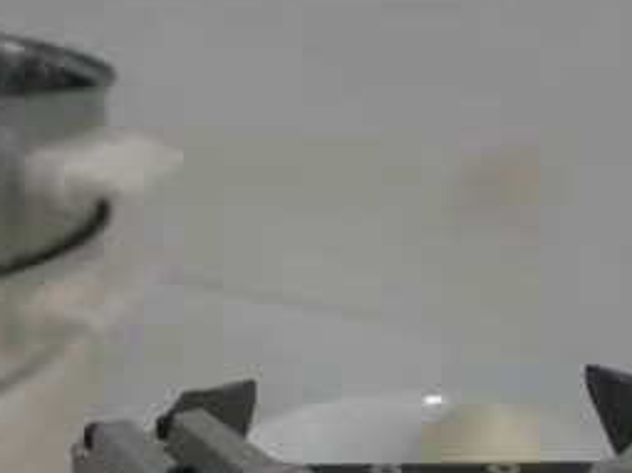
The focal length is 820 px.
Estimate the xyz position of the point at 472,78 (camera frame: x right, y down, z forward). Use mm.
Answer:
(127, -128, 648)

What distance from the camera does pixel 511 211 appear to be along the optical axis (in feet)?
2.20

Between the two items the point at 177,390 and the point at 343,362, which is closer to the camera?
the point at 177,390

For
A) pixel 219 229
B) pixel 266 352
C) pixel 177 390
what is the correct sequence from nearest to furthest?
pixel 177 390
pixel 266 352
pixel 219 229

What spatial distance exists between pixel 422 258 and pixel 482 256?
1.98 inches

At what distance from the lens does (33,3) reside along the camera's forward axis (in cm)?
70.1

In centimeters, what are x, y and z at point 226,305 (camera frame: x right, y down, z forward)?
(-7.3, 5.7, 70.0)

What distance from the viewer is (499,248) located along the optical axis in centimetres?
67.9

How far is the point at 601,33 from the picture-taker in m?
0.62

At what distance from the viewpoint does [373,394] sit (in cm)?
61.1

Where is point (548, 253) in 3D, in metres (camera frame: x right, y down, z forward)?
(0.196, 0.014, 0.674)

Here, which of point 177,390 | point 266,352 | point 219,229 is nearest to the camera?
point 177,390

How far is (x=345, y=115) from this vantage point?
26.46 inches

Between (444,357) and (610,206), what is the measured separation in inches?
7.57

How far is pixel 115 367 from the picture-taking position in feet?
1.85

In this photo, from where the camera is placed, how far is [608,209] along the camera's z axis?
65.7cm

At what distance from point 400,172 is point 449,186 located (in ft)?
0.14

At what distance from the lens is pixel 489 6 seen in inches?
24.87

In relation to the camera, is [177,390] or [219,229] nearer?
[177,390]

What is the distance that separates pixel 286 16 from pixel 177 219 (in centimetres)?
19.6

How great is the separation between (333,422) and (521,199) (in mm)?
252

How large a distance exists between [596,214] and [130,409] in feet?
1.29
